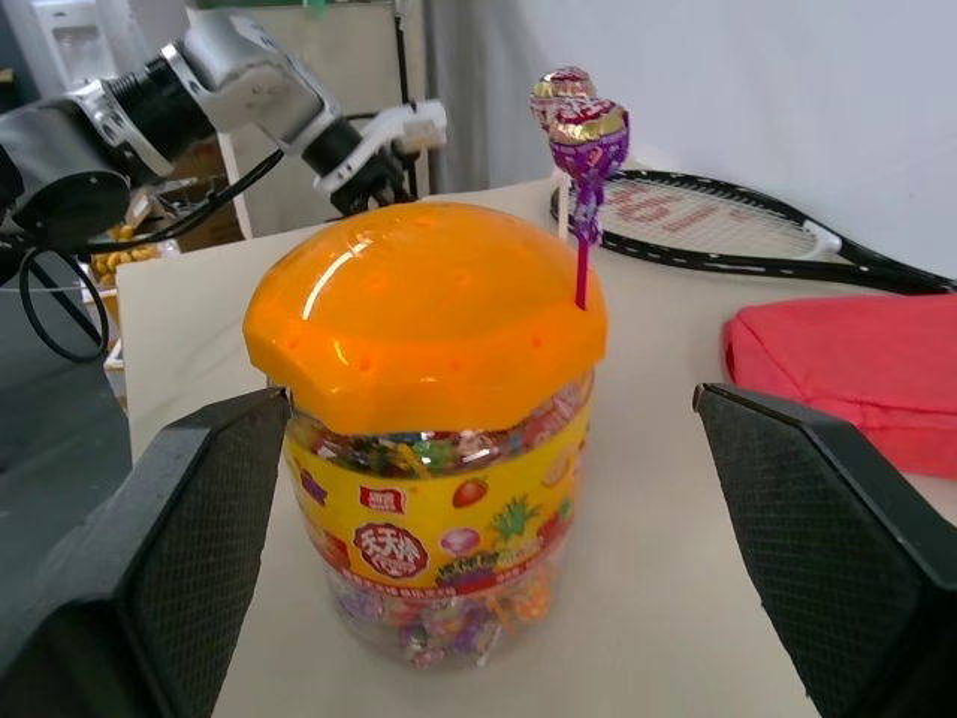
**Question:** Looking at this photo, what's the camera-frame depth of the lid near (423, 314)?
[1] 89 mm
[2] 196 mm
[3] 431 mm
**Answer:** 2

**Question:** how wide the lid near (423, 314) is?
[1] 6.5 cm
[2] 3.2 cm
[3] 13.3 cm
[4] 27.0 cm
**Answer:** 3

